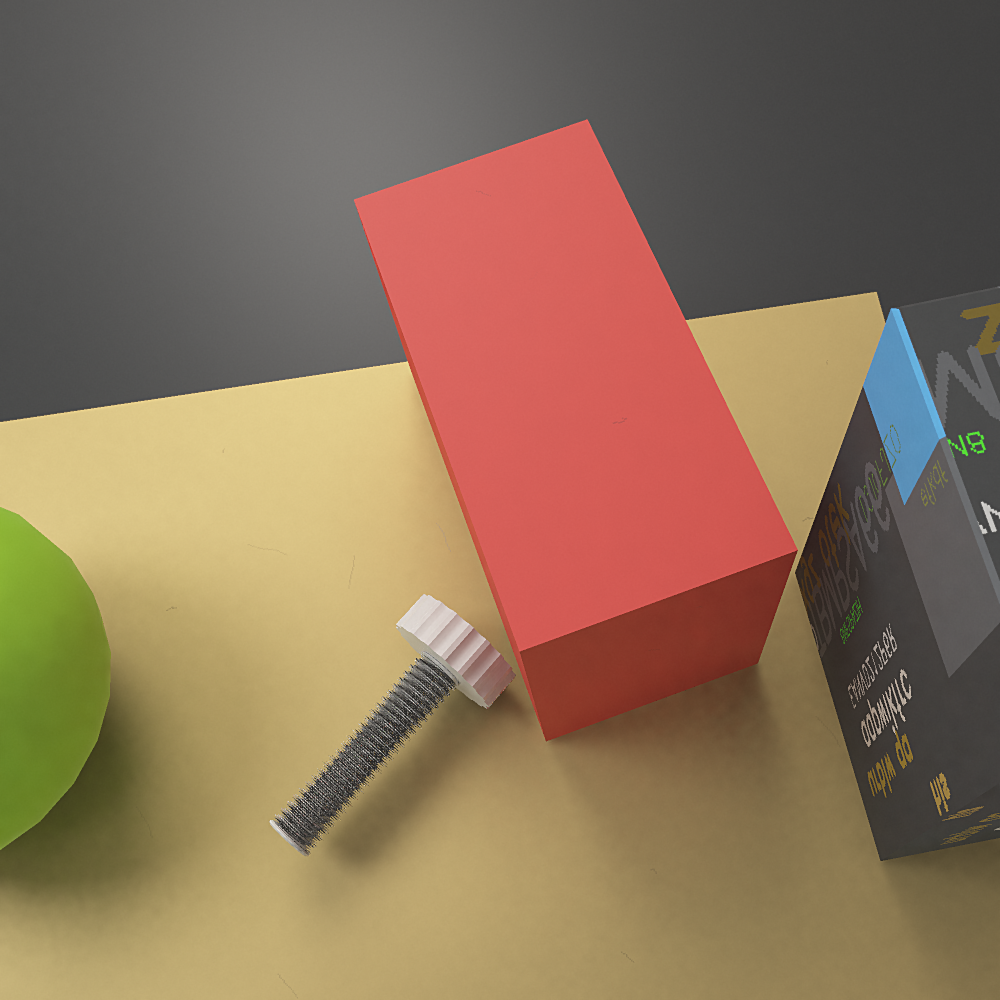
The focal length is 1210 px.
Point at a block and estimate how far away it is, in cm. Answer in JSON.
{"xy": [579, 429], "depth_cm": 23.2}
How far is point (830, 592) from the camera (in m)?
0.261
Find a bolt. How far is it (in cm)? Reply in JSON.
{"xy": [411, 700], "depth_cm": 27.1}
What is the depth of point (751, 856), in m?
0.269
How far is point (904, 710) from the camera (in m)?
0.222
